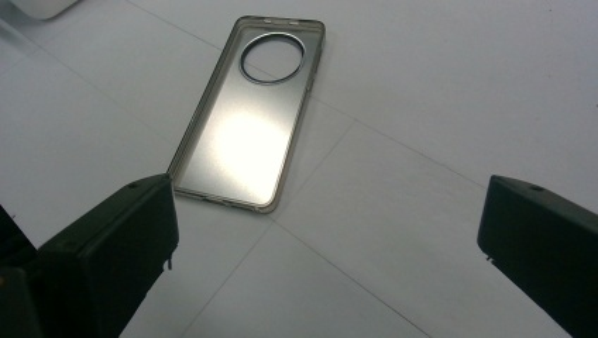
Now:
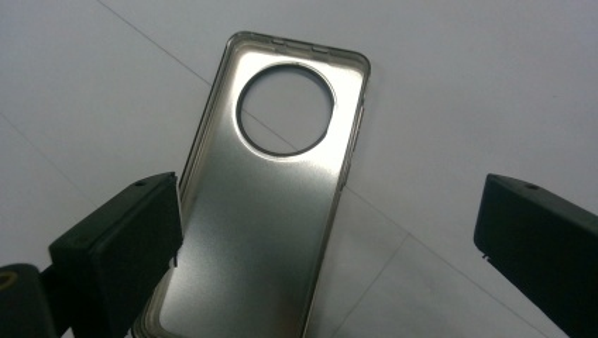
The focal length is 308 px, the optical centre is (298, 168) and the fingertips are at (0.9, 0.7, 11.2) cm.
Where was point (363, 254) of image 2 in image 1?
[324, 134]
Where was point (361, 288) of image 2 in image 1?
[323, 154]
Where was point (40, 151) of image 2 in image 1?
[106, 94]
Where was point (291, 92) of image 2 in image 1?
[276, 51]
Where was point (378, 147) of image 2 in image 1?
[332, 74]
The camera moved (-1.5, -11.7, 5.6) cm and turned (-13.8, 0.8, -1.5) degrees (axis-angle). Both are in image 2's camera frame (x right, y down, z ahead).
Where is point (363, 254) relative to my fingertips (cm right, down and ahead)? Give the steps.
In image 1: (324, 134)
Lens distortion: small
Corrected for the turn = (324, 134) rotated by (13.8, -0.8, 1.5) degrees = (323, 56)
Parallax in y = 56 − 254 = -198 px
Pixels from centre = 56 − 168 = -112 px
Depth = (focal length × move down − pixels from centre × move ahead) / parallax = (308 × (-11.7) − (-112) × 5.6) / (-198) = (-3603.6 − (-627.2)) / (-198) = -2976.4 / (-198) = 15.0 cm
Right of the camera = (x − centre x) × depth / focal length = (363 − 298) × 15.0 / 308 = 3.2 cm
Down from the camera = (y − centre y) × depth / focal length = (254 − 168) × 15.0 / 308 = 4.2 cm
Offset = (right, down, depth) − fingertips = (3.2, 4.2, 15.0) − (0.9, 0.7, 11.2) = (2.3, 3.5, 3.8) cm
If I closed now, would that point be between the fingertips? no
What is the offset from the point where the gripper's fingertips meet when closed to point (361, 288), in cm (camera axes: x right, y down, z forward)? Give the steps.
In image 1: (323, 154)
Lens distortion: small
Corrected for the turn = (323, 154) rotated by (13.8, -0.8, 1.5) degrees = (321, 78)
Parallax in y = 78 − 288 = -210 px
Pixels from centre = 78 − 168 = -90 px
Depth = (focal length × move down − pixels from centre × move ahead) / parallax = (308 × (-11.7) − (-90) × 5.6) / (-210) = (-3603.6 − (-504)) / (-210) = -3099.6 / (-210) = 14.8 cm
Right of the camera = (x − centre x) × depth / focal length = (361 − 298) × 14.8 / 308 = 3.0 cm
Down from the camera = (y − centre y) × depth / focal length = (288 − 168) × 14.8 / 308 = 5.8 cm
Offset = (right, down, depth) − fingertips = (3.0, 5.8, 14.8) − (0.9, 0.7, 11.2) = (2.1, 5.1, 3.6) cm
If I closed now, would that point be between the fingertips? no
